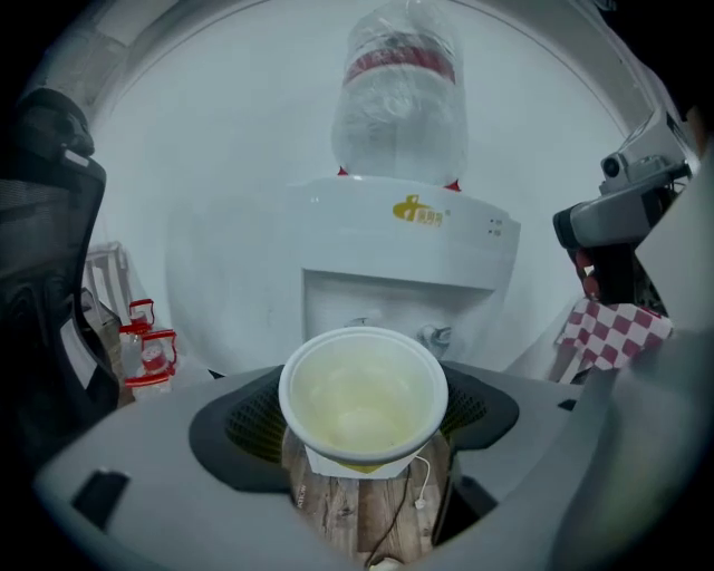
Depth of the cup seen at (363,394) from the viewer? Measure in cm. Use a full sentence. Answer: Relative to the camera, the cup seen at (363,394) sits at a depth of 8.5 centimeters.
Which is nearer in depth, the spot at pixel (331,308) or the spot at pixel (290,142)? Use a full sentence. Answer: Looking at the spot at pixel (331,308) and the spot at pixel (290,142), what sits nearer the lens is the spot at pixel (331,308).
The spot at pixel (293,229) — depth? Measure in cm. Use a full sentence. Answer: From the viewpoint of this photo, the spot at pixel (293,229) is 16.2 centimeters away.
How much deeper does the spot at pixel (317,155) sit in the image than the spot at pixel (298,195)? Measure in cm. Use a full sentence. Answer: Along the optical axis, the spot at pixel (317,155) is offset behind the spot at pixel (298,195) by 21.5 centimeters.
